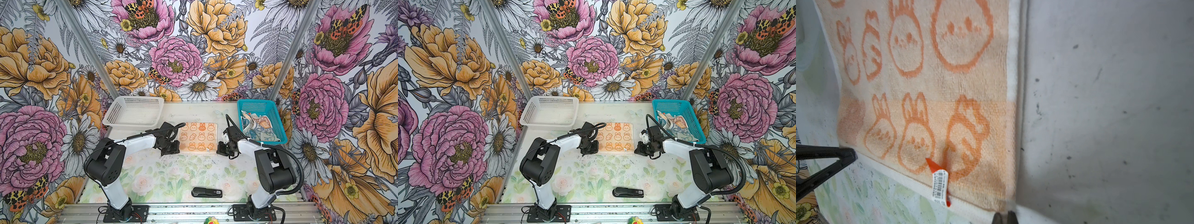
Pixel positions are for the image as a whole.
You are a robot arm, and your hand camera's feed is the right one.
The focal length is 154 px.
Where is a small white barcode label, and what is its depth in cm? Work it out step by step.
Position in the image: (939, 185)
Opposite edges: (939, 203), (940, 169)
Size in the image = sqrt((940 - 939)**2 + (203 - 169)**2) = 34 px
Real size ~ 3.0 cm
Depth = focal length * real size / size in the image = 154 * 3.0 / 34 = 13.6 cm
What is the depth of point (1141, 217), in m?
0.07
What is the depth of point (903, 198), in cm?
19.0
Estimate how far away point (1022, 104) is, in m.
0.09
